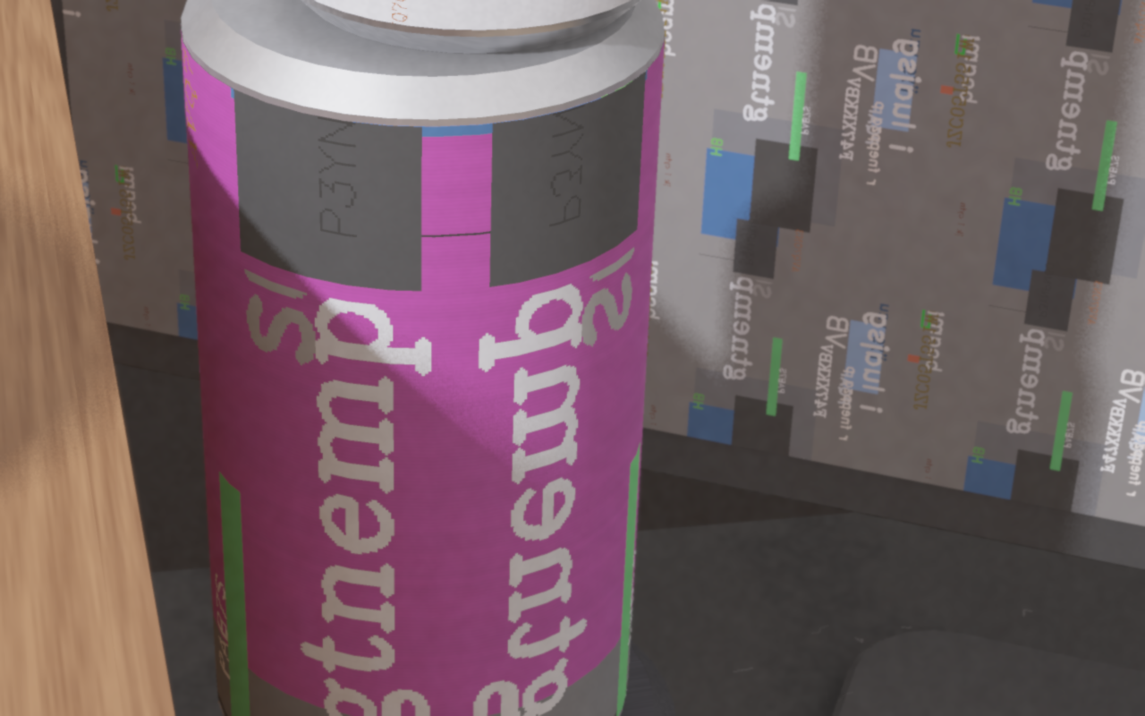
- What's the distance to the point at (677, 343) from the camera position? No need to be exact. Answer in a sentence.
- The distance between the camera and the point at (677, 343) comes out to 51 cm.
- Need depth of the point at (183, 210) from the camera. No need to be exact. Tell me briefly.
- The point at (183, 210) sits 53 cm from the camera.
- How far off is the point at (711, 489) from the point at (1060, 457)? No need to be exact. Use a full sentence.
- The direct distance between the point at (1060, 457) and the point at (711, 489) works out to 40 cm.
